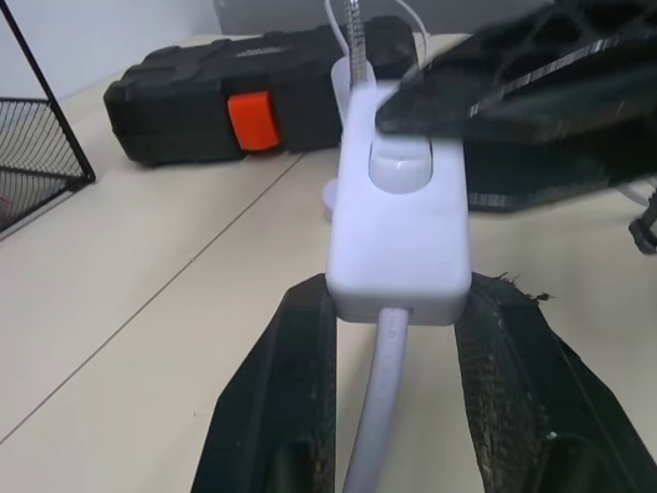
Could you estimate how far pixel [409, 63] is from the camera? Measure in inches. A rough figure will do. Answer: Maybe 13 inches.
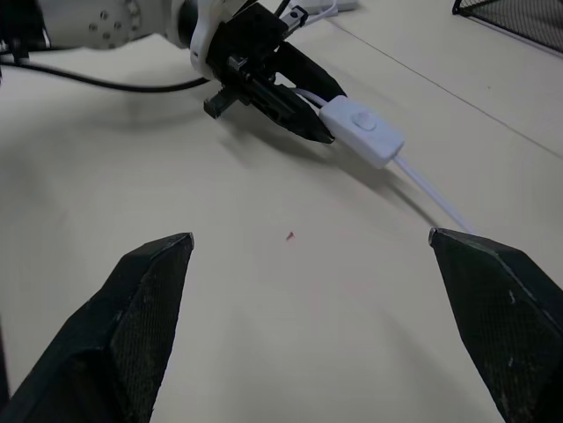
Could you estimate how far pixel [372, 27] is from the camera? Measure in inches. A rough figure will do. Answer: Maybe 16 inches.
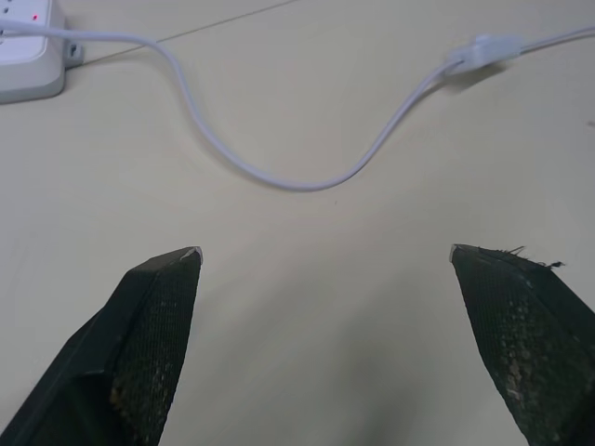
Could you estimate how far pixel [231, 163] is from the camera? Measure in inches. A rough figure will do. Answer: Maybe 8 inches.
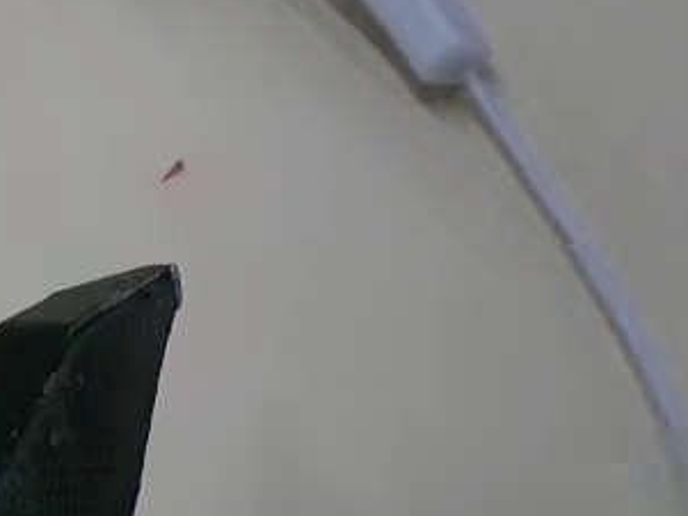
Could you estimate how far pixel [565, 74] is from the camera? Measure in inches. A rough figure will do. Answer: Maybe 9 inches.
